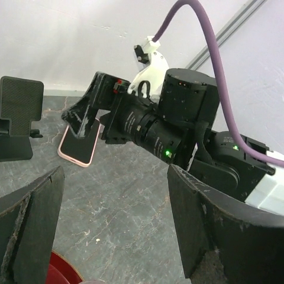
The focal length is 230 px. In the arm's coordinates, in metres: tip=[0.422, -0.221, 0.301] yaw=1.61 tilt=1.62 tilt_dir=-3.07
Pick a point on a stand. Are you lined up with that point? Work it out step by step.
Stand: at (16, 118)
Spot straight below the gripper: (17, 273)
Gap right in the picture ≈ -0.079 m
Gap up in the picture ≈ 0.198 m
Picture right, in the arm's axes = (cos(yaw), sin(yaw)) = (cos(1.61), sin(1.61)) = (-0.039, 0.999)
Picture up, in the arm's axes = (-sin(yaw), cos(yaw)) = (-0.999, -0.039)
Move = gap right × picture right + gap up × picture up = -0.079 × (-0.039, 0.999) + 0.198 × (-0.999, -0.039) = (-0.195, -0.087) m
Goal = tip + move = (0.422, -0.221) + (-0.195, -0.087) = (0.227, -0.308) m
Length of the move = √((-0.195)² + (-0.087)²) = 0.214 m
Lined up (within 0.02 m)? 0.214 ≥ 0.02, so no
